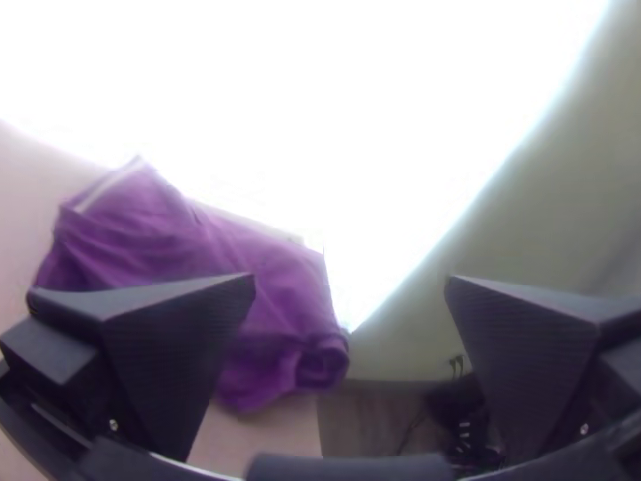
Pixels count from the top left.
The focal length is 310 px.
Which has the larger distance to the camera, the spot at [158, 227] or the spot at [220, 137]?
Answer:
The spot at [220, 137], I'd say.
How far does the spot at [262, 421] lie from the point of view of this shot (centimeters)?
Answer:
That's 22.3cm.
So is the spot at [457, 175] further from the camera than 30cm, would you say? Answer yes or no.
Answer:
yes
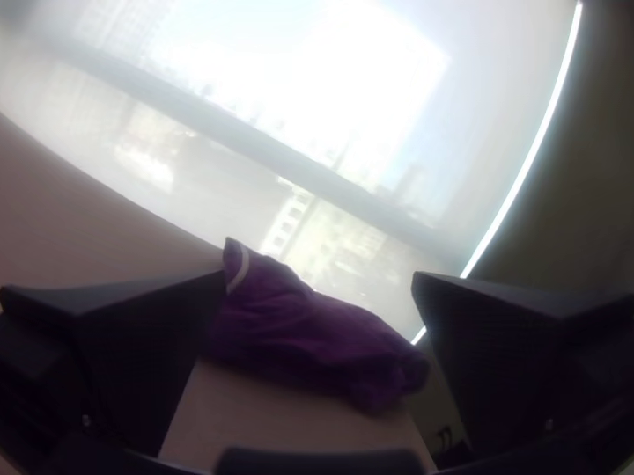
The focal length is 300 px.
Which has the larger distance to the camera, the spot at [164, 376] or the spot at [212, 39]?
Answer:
The spot at [212, 39], I'd say.
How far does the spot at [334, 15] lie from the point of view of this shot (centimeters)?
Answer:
That's 48.9cm.
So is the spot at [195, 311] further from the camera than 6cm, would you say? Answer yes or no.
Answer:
yes
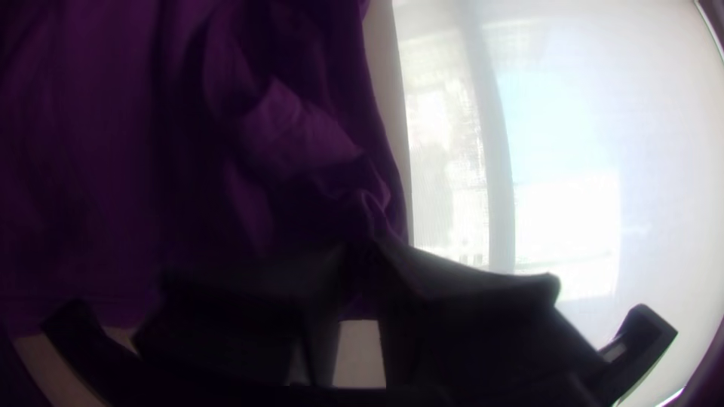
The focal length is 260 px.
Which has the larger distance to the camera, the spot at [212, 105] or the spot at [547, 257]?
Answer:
The spot at [547, 257], I'd say.
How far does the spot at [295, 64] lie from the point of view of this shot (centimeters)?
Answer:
That's 15.3cm.
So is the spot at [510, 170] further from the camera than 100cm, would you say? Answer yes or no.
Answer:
no
